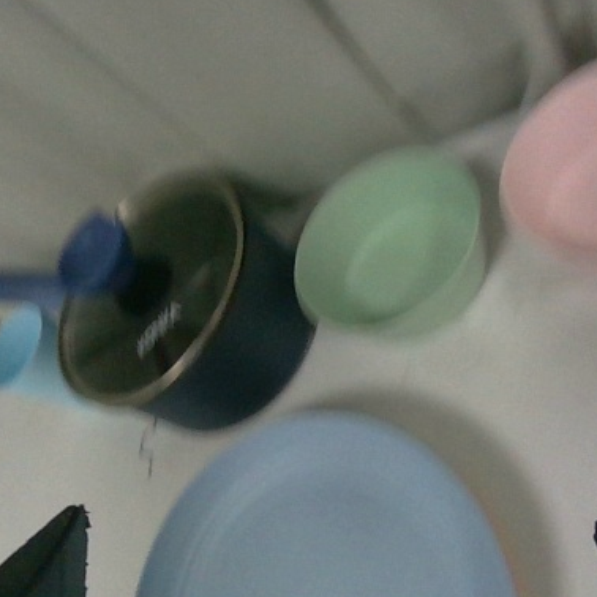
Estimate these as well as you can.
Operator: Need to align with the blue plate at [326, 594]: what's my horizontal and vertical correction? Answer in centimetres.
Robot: 2.4 centimetres to the right; 20.6 centimetres down
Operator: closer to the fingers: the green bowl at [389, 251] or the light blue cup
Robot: The green bowl
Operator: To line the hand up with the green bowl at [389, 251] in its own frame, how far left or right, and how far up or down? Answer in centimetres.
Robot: 6.8 centimetres to the right; 6.3 centimetres down
